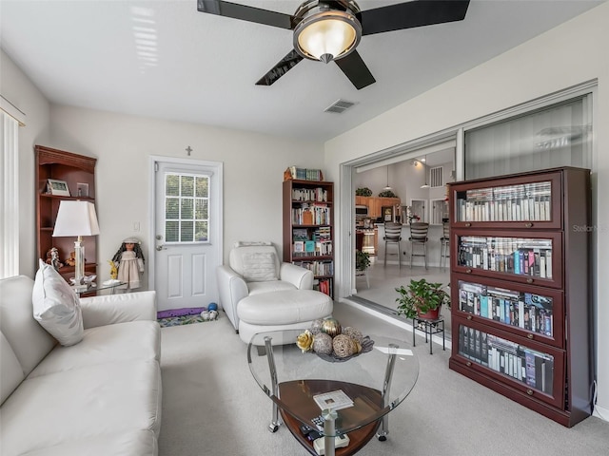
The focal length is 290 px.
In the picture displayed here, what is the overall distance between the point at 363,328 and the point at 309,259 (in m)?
1.35

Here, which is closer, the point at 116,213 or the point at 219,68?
the point at 219,68

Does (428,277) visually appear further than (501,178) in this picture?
Yes

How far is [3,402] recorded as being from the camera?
116cm

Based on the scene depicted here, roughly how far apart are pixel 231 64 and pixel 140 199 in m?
2.09

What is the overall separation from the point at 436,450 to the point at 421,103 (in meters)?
2.89

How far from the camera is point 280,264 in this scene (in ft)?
12.8

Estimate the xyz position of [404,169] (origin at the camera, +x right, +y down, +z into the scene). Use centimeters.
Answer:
(313, -183, 895)

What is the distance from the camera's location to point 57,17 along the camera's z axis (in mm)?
1870

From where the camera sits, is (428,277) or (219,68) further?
(428,277)

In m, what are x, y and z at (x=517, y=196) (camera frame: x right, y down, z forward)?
(1.45, -0.22, 1.96)

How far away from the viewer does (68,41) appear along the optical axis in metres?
2.11

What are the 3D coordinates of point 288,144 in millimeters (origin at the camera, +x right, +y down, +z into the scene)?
(-242, -1283, 4418)

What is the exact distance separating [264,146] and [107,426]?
375cm

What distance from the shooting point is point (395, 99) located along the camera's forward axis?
3.05 metres

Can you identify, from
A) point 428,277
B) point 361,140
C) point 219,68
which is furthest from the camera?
point 428,277

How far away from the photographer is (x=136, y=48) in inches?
86.2

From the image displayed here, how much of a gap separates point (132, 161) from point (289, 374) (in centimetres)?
322

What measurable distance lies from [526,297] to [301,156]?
342 centimetres

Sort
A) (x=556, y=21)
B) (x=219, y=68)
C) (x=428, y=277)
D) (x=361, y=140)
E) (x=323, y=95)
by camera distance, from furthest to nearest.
1. (x=428, y=277)
2. (x=361, y=140)
3. (x=323, y=95)
4. (x=219, y=68)
5. (x=556, y=21)

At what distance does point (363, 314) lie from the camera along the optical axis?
12.2 feet

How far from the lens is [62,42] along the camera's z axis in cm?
212

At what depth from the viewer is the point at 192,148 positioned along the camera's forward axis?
12.5ft
